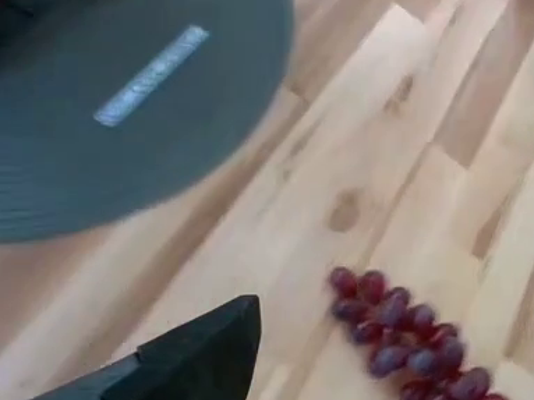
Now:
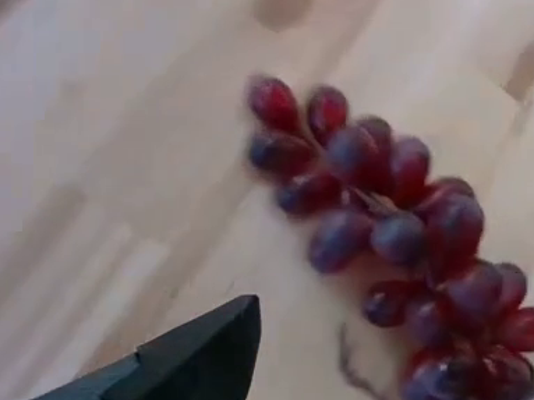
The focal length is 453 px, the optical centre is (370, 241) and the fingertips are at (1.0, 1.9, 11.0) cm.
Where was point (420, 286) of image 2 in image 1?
[432, 384]
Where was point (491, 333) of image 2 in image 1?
out of view
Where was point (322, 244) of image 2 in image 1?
[376, 363]
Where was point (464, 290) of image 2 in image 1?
[457, 386]
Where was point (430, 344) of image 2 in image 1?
out of view
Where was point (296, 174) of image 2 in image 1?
[358, 323]
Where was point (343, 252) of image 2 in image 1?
[389, 367]
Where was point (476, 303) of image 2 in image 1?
[464, 393]
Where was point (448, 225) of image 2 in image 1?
[447, 354]
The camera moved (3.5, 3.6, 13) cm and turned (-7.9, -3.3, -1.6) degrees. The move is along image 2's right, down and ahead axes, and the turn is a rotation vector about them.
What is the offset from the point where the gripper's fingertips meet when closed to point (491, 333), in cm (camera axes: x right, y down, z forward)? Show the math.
Same point in image 1: out of view, so can't triangulate
Depth by eye ~ 15.0 cm
Right of the camera = (x - centre x) * depth / focal length = (491 - 370) * 15.0 / 453 = 4.0 cm
Down from the camera = (y - centre y) * depth / focal length = (333 - 241) * 15.0 / 453 = 3.0 cm
From the fingertips = (right, down, depth) - fingertips = (4.0, 3.0, 15.0) - (1.0, 1.9, 11.0) = (3.0, 1.1, 4.0) cm
Between the fingers? no
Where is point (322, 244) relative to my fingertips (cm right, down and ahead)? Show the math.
Same point in image 1: (376, 363)
Lens distortion: small
Without the rotation = (376, 363) rotated by (7.9, 3.3, 1.6) degrees = (399, 299)
Shift in x = 399 - 322 = 77 px
Pixels from centre = 399 - 370 = 29 px
Depth = (focal length * move right - pixels from centre * move ahead) / shift = (453 * 3.5 - 29 * 13) / 77 = (1585.5 - 377) / 77 = 1208.5 / 77 = 15.7 cm
Right of the camera = (x - centre x) * depth / focal length = (322 - 370) * 15.7 / 453 = -1.7 cm
Down from the camera = (y - centre y) * depth / focal length = (244 - 241) * 15.7 / 453 = 0.1 cm
From the fingertips = (right, down, depth) - fingertips = (-1.7, 0.1, 15.7) - (1.0, 1.9, 11.0) = (-2.7, -1.8, 4.7) cm
Between the fingers? no
